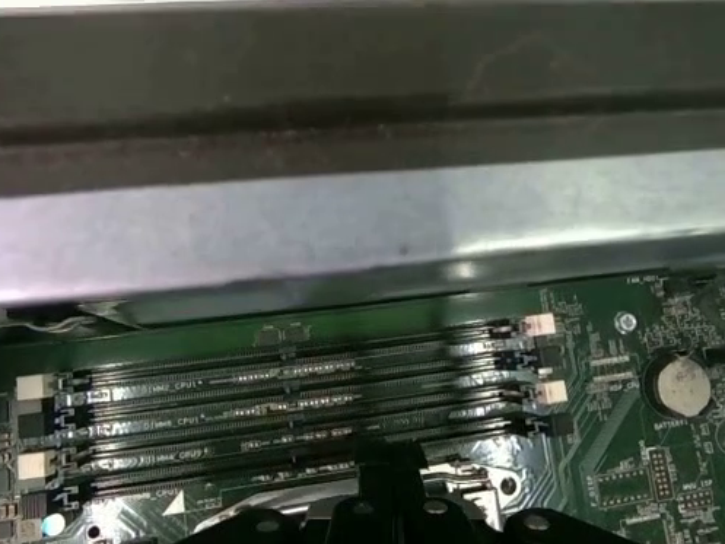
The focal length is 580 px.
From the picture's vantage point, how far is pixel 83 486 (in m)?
0.17

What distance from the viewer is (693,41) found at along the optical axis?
0.04 meters

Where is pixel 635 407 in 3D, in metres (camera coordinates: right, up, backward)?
(0.094, -0.047, -0.202)

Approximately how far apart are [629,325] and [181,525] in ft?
0.53

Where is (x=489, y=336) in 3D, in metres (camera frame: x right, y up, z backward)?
(0.042, -0.021, -0.193)

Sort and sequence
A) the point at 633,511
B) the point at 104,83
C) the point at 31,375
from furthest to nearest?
the point at 633,511 > the point at 31,375 > the point at 104,83

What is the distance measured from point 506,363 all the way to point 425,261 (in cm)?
16.0

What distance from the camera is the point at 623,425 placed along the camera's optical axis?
7.89 inches

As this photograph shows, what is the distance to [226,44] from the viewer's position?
0.124ft

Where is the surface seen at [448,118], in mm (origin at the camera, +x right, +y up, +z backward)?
(6, 11, -41)

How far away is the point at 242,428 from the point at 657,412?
14.1cm

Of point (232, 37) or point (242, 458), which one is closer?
point (232, 37)

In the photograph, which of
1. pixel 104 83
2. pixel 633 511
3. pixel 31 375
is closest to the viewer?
pixel 104 83

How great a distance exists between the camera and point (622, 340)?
8.06 inches

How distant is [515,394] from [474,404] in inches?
0.53

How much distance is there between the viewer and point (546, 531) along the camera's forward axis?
0.349ft

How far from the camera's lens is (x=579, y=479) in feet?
0.64

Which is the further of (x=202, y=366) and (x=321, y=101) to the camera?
(x=202, y=366)

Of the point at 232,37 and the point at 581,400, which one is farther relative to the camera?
the point at 581,400

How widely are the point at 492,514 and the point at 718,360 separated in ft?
0.33

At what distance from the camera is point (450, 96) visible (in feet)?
0.13

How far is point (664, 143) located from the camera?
4.4cm

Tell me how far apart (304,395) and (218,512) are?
0.139 ft
